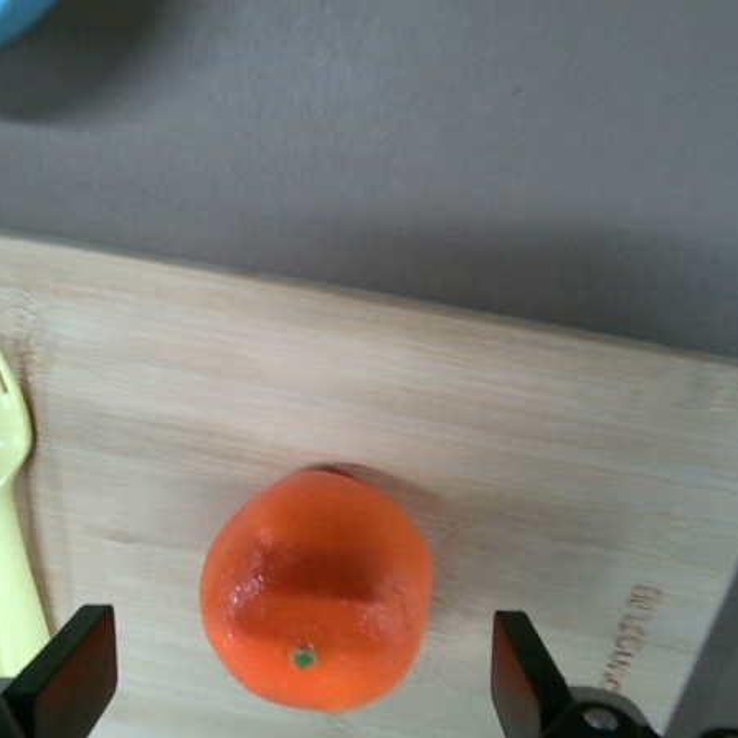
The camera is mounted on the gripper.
> To get the board near (583, 477) over to the orange near (316, 577), would it have to go right or left in the image?
left
> If the goal is to close the gap to the orange near (316, 577), should the gripper travel up or down in the image?
up
